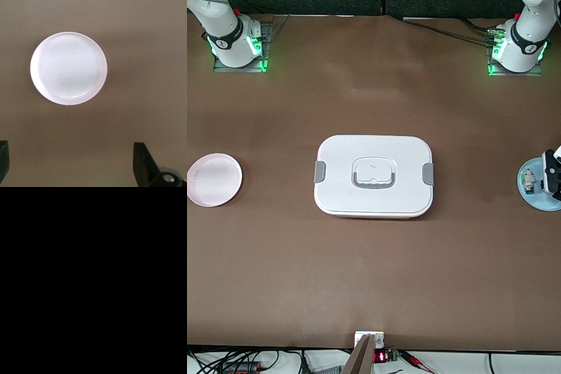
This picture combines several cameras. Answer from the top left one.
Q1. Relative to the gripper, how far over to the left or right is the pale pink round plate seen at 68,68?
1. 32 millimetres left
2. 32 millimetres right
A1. 1.

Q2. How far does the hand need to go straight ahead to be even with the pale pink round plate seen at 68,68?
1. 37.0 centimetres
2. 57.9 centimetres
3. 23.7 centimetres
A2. 1.

